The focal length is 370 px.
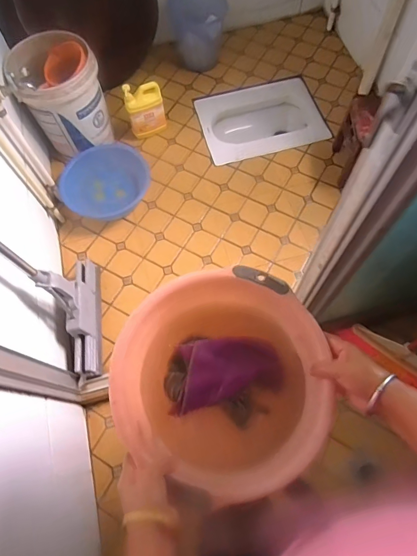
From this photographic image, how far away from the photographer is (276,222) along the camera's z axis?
1.449 m

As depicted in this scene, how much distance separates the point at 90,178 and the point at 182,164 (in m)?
0.392

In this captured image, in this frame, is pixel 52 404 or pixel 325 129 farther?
pixel 325 129

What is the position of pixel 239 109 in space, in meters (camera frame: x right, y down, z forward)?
(0.150, -0.819, 1.793)

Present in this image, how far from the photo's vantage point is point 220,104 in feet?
5.868

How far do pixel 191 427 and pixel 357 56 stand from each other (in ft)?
6.313

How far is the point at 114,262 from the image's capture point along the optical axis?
1409 millimetres

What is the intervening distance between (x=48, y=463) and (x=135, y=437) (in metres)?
0.594

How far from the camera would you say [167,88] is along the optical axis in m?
1.798

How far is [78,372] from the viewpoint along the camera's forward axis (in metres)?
1.145

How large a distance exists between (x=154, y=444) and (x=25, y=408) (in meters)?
0.548

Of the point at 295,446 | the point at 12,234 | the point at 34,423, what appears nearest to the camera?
the point at 295,446

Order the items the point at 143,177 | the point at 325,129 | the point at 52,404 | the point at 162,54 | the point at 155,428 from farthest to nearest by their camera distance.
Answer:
the point at 162,54, the point at 325,129, the point at 143,177, the point at 52,404, the point at 155,428

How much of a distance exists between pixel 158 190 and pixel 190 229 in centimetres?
22.4

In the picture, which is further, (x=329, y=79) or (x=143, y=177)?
(x=329, y=79)

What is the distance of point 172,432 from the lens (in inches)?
21.10

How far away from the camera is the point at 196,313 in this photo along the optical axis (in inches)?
22.60

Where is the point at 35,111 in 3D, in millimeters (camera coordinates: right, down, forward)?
(-653, -630, 1391)

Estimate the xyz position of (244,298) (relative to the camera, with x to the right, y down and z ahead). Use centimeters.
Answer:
(5.7, 3.2, 57.1)

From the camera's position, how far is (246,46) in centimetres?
192.0

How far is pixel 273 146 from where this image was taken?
5.411ft

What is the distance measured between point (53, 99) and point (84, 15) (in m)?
0.592

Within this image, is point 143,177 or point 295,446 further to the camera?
point 143,177
